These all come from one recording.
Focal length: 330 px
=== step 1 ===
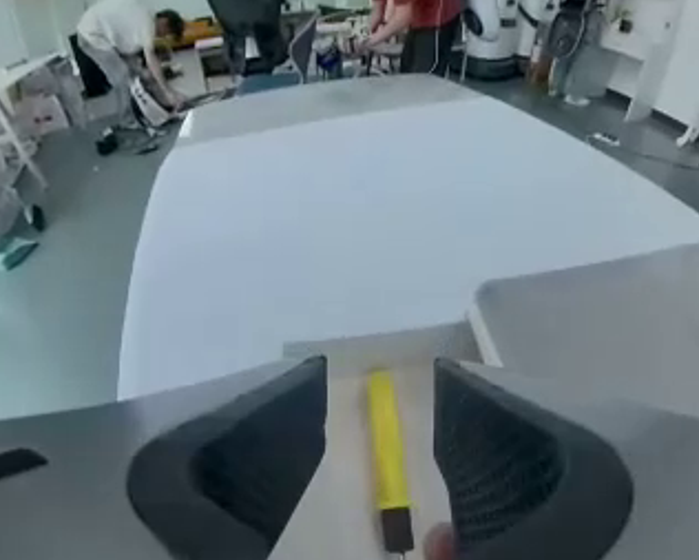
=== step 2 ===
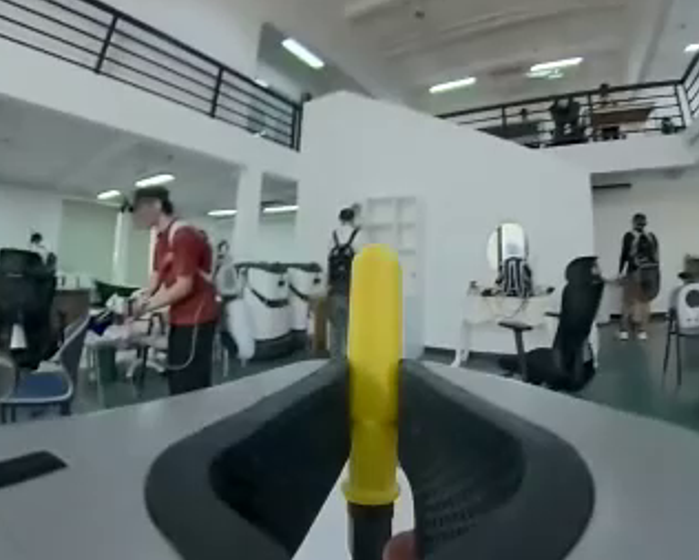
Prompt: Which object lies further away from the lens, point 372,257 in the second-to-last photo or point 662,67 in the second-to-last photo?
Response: Point 662,67 in the second-to-last photo.

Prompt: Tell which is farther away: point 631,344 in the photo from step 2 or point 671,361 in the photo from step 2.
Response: Point 631,344 in the photo from step 2.

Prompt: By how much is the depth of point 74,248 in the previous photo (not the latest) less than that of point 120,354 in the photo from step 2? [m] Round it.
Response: 1.1 m.

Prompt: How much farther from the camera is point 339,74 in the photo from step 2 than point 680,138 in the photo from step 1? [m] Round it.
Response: 3.5 m.

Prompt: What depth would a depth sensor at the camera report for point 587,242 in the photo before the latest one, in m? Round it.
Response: 0.3 m.

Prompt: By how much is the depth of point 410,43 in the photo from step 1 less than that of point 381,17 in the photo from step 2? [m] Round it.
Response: 3.4 m.

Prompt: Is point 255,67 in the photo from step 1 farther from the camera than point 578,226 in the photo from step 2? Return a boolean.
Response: False

